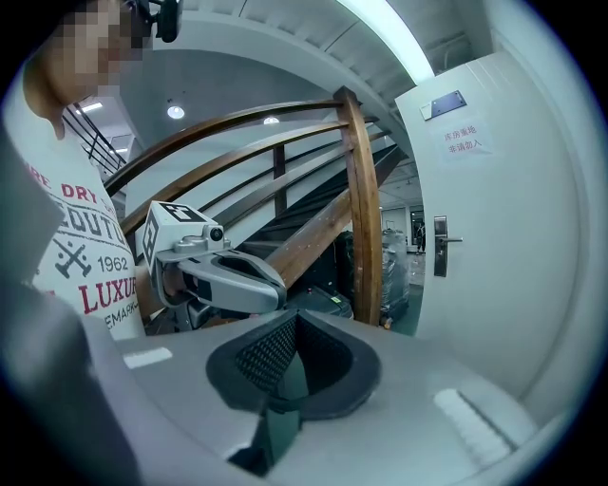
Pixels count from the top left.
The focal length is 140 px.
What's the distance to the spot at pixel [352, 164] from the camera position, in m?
roughly 0.959 metres

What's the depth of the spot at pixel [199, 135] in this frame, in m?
roughly 0.434 metres

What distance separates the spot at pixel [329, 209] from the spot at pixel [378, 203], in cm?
roughly 39.5 centimetres

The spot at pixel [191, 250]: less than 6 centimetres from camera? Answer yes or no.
no

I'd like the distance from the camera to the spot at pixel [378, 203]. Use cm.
roughly 96.6 centimetres

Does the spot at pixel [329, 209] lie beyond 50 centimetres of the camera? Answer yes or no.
yes

